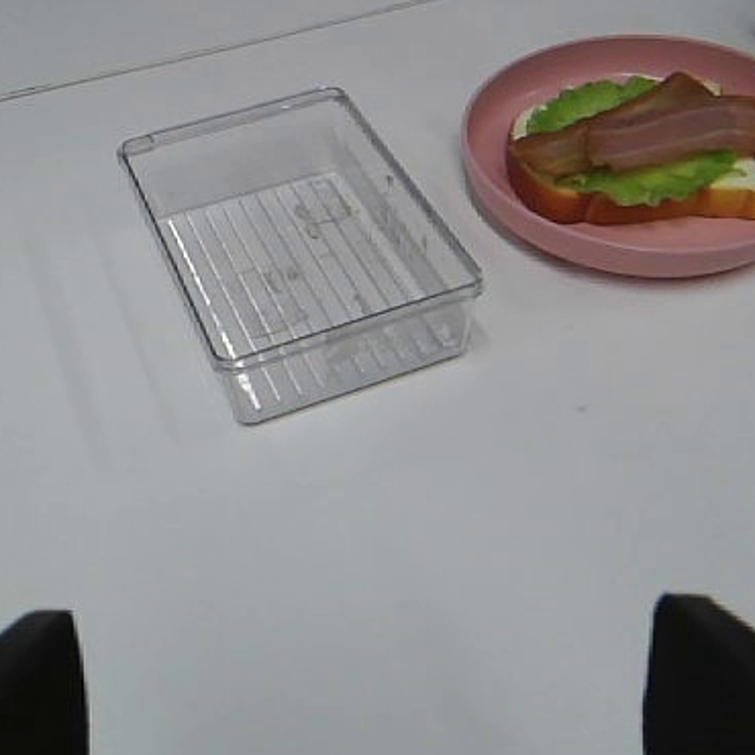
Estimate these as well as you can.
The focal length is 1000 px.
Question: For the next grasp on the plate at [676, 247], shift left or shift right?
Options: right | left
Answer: right

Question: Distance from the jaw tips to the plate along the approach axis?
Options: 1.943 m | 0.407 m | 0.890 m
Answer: 0.407 m

